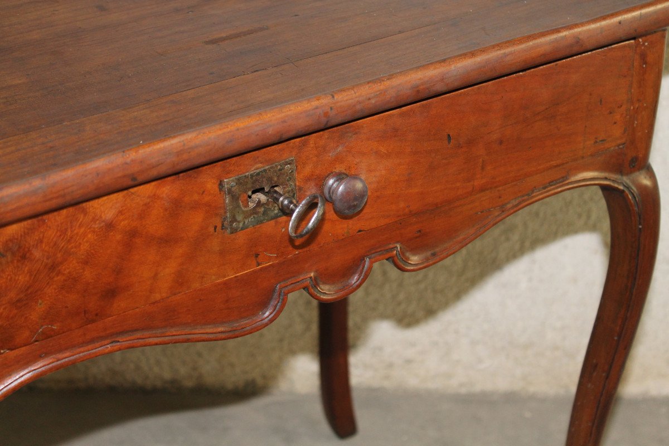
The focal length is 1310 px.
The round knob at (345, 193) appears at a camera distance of 41.0 inches.
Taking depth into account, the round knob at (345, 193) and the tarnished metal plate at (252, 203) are 2.9 inches apart.
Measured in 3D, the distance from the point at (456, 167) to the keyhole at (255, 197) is 7.5 inches.
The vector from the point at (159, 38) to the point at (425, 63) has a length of 9.5 inches.
